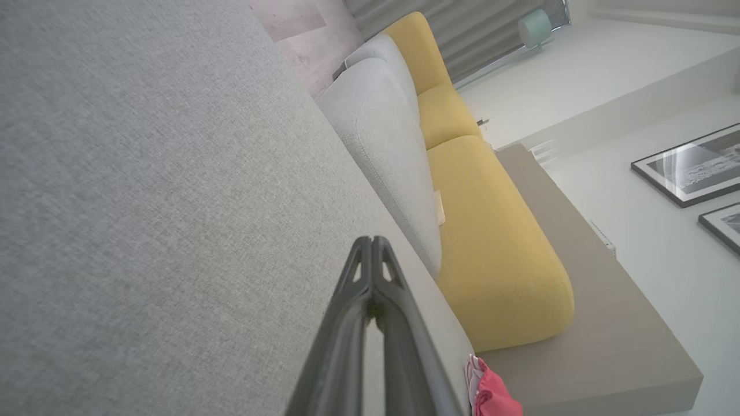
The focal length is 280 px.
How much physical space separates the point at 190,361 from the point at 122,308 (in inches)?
1.58

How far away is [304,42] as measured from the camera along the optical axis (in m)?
1.513

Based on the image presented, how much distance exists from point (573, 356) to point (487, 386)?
576mm

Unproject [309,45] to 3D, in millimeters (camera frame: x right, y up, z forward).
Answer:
(-335, 979, 1559)

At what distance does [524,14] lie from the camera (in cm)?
301.5

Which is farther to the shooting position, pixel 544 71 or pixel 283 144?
pixel 544 71

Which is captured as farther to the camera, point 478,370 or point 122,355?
point 478,370

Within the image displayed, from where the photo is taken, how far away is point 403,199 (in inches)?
29.14

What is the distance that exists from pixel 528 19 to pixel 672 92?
1578 millimetres

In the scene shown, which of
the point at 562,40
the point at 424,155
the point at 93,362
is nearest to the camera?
the point at 93,362

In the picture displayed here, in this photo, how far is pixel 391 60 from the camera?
1705 mm

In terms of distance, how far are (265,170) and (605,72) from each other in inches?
105.43

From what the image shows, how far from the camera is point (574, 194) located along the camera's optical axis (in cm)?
166.2

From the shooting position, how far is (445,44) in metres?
3.252

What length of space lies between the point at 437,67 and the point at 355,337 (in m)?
2.980

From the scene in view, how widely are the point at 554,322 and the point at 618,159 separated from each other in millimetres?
1447

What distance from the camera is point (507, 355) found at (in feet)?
3.103

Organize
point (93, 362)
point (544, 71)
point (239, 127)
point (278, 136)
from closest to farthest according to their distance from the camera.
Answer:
1. point (93, 362)
2. point (239, 127)
3. point (278, 136)
4. point (544, 71)

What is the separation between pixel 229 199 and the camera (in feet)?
0.605

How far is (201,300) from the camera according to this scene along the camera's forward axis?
148 millimetres

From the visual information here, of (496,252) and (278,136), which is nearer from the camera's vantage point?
(278,136)

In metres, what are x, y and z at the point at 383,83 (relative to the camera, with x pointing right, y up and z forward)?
(0.054, 0.530, 1.089)

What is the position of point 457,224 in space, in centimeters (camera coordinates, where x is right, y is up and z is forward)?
(34.1, -1.6, 110.0)
